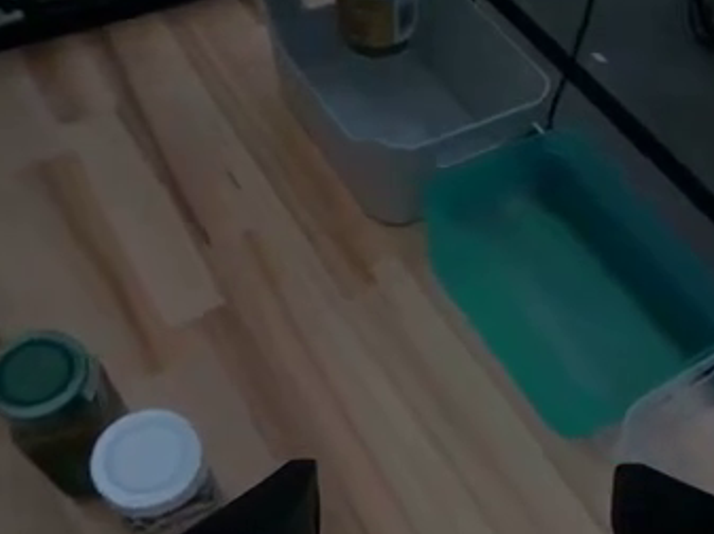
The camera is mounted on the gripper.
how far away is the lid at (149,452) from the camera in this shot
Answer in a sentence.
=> In this image, the depth of the lid at (149,452) is roughly 287 mm.
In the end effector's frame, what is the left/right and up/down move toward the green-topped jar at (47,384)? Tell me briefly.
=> Move 169 mm left and 55 mm down.
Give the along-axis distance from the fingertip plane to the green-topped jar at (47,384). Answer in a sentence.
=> The forward distance from the fingertips along the tool axis to the green-topped jar at (47,384) is 181 mm.
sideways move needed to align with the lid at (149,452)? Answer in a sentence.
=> The lateral move that lines the hand up with the lid at (149,452) is 120 mm left.
